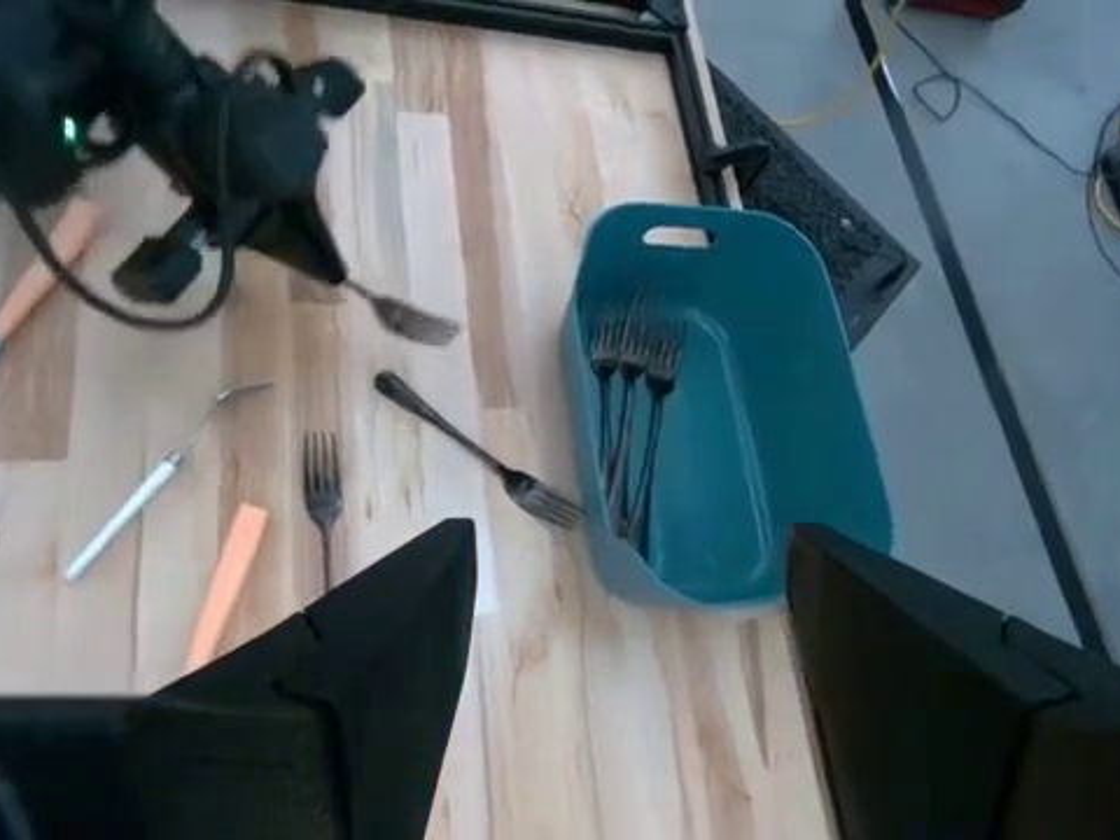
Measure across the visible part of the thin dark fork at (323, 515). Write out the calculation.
Real size ≈ 9.3 cm
Edges: (323, 432), (323, 570)
Size in pixels = 570 - 432 = 138 px
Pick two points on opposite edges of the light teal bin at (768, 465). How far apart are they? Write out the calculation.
Real size ≈ 28.7 cm
Edges: (695, 207), (749, 605)
Size in pixels = sqrt((749 - 695)^2 + (605 - 207)^2) = 402 px
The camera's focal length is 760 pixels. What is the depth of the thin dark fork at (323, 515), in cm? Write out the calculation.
Depth = focal length * real size / size in pixels = 760 * 9.3 / 138 = 51.2 cm
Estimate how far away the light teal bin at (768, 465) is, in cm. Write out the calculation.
Depth = focal length * real size / size in pixels = 760 * 28.7 / 402 = 54.3 cm
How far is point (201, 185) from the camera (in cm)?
39.5
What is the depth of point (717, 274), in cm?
59.3
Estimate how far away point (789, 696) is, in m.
0.550
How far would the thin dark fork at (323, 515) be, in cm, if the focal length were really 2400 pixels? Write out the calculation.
Depth = focal length * real size / size in pixels = 2400 * 9.3 / 138 = 161.7 cm
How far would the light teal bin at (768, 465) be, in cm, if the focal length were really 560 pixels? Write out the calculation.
Depth = focal length * real size / size in pixels = 560 * 28.7 / 402 = 40.0 cm
